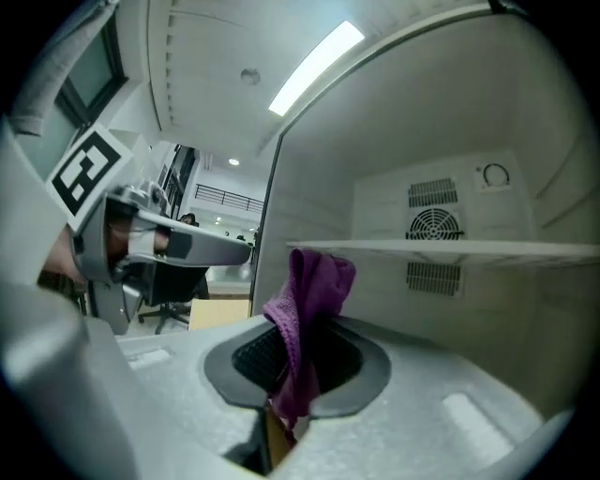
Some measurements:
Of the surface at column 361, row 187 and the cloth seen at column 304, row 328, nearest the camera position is the cloth seen at column 304, row 328.
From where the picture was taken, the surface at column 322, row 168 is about 10.5 in away.
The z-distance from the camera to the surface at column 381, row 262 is 9.9 in.
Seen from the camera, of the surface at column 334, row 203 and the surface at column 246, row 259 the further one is the surface at column 334, row 203.
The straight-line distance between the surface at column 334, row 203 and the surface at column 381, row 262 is 5.9 in.
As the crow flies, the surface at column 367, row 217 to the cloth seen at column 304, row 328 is 10.7 in.
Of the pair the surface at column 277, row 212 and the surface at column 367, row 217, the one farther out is the surface at column 367, row 217.
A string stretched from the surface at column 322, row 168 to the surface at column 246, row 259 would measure 9.0 in.
